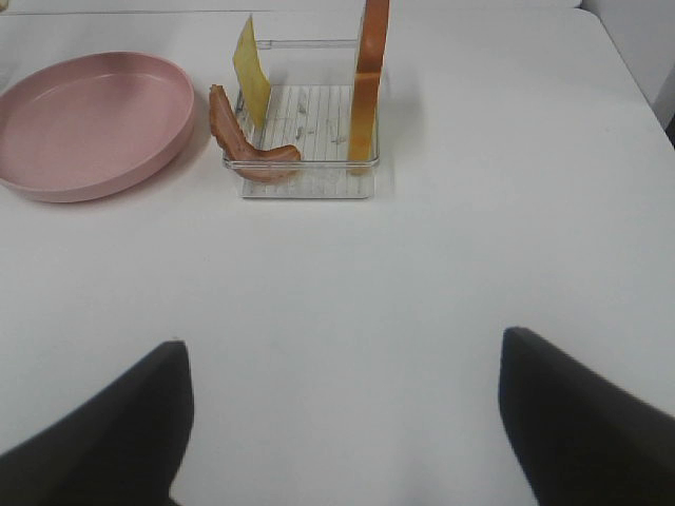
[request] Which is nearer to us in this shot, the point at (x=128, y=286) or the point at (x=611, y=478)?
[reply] The point at (x=611, y=478)
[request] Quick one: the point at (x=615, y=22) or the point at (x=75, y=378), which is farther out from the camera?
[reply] The point at (x=615, y=22)
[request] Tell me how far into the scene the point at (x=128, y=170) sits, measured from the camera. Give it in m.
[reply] 0.465 m
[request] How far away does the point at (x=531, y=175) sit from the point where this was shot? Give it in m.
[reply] 0.488 m
